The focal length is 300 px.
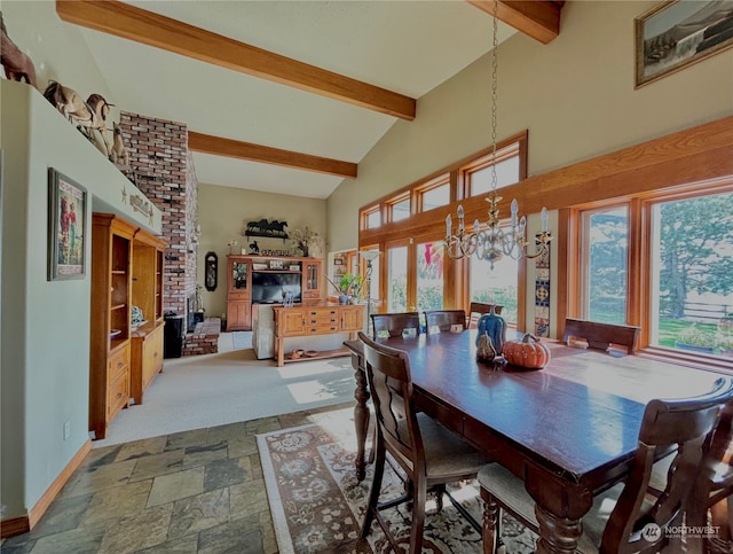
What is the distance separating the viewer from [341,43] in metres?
3.61

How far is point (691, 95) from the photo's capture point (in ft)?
6.95

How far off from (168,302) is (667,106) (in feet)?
21.4

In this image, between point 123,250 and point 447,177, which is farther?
point 447,177

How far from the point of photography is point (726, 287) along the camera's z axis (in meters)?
2.07

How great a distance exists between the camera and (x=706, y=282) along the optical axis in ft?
7.12

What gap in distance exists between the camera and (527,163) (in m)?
3.29

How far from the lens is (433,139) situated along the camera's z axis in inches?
185

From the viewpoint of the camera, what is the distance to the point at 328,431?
272cm

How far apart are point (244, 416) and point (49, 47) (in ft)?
12.5

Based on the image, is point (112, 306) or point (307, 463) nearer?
point (307, 463)

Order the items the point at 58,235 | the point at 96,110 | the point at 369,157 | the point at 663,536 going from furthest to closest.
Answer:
the point at 369,157
the point at 96,110
the point at 58,235
the point at 663,536

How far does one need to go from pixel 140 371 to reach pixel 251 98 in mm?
4197

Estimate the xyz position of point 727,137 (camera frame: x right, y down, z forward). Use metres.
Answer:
(2.33, -0.90, 1.93)

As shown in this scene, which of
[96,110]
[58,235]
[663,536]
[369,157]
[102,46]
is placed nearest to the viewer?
[663,536]

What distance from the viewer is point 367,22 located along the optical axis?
3289mm

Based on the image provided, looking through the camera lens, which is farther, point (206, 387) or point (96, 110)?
point (206, 387)

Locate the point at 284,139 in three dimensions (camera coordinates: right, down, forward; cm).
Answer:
(-164, -276, 601)

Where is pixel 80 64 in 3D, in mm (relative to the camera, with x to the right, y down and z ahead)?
(-3175, -2354, 3328)

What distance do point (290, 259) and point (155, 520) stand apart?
752cm

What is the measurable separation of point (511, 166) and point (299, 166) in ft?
15.0

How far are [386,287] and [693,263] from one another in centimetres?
441

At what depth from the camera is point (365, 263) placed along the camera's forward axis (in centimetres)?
722
